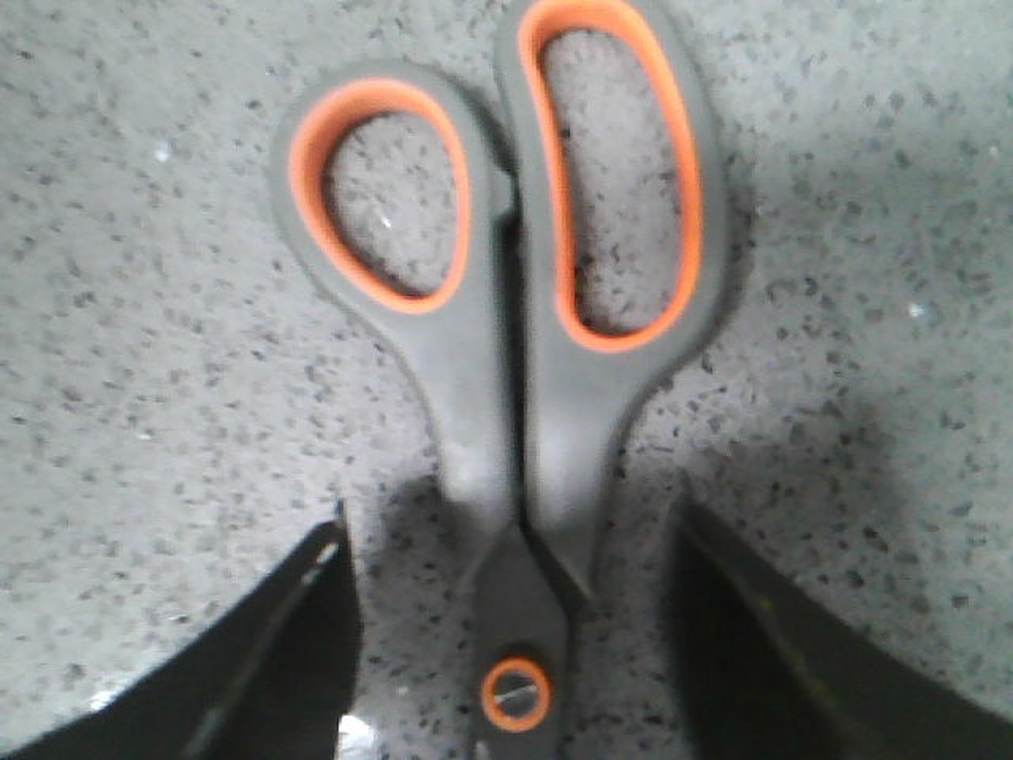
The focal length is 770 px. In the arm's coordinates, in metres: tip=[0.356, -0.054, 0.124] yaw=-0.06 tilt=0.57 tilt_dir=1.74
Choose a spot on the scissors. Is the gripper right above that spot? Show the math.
Scissors: pixel (529, 420)
Where the gripper would land: (525, 569)
Offset right in the picture ≈ 0.002 m
Offset up in the picture ≈ 0.024 m
Picture right, in the arm's axes = (cos(yaw), sin(yaw)) = (cos(-0.06), sin(-0.06)) = (0.998, -0.060)
Picture up, in the arm's axes = (-sin(yaw), cos(yaw)) = (0.060, 0.998)
Move = offset right * picture right + offset up * picture up = 0.002 * (0.998, -0.060) + 0.024 * (0.060, 0.998) = (0.003, 0.024) m
Goal = tip + move = (0.356, -0.054) + (0.003, 0.024) = (0.359, -0.030) m
Distance to move = sqrt(0.003^2 + 0.024^2) = 0.024 m
Lined up (within 0.02 m)? 0.024 >= 0.02, so no
